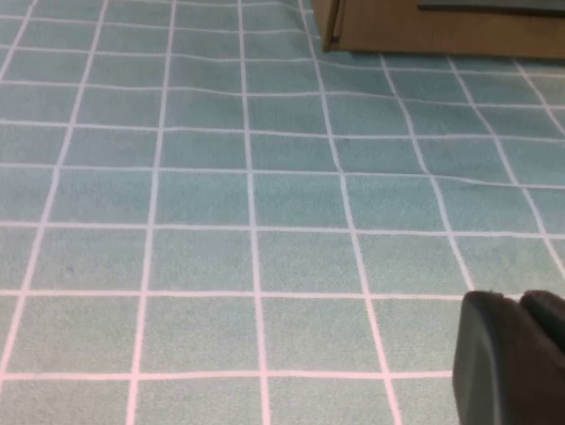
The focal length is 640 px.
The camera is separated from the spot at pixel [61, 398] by 23 cm.
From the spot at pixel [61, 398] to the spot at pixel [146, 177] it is 12 cm.
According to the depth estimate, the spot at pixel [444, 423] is 24 cm from the camera.
